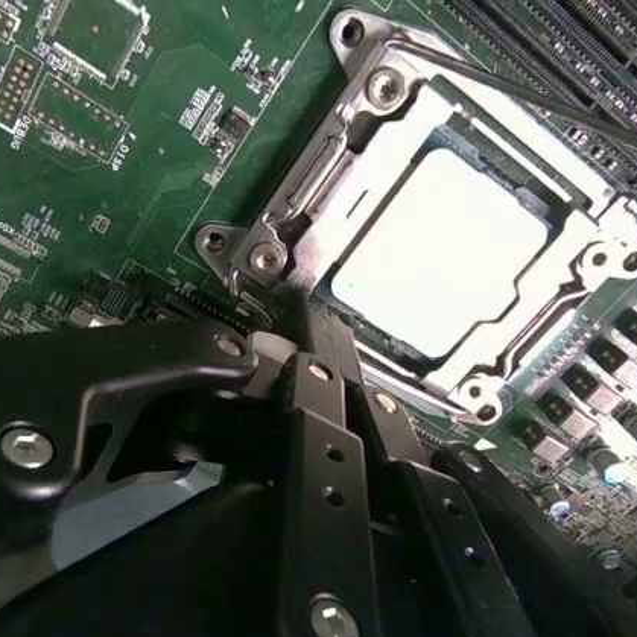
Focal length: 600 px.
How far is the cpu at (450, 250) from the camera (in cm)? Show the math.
True size ≈ 4.4 cm
Opposite edges: (389, 332), (500, 185)
Apparent size = √((500 − 389)² + (332 − 185)²) = 184 px
Depth = focal length × true size ÷ apparent size = 600 × 4.4 ÷ 184 = 14.3 cm
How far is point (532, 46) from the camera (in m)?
0.132
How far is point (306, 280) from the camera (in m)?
0.150
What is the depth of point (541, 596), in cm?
9.4
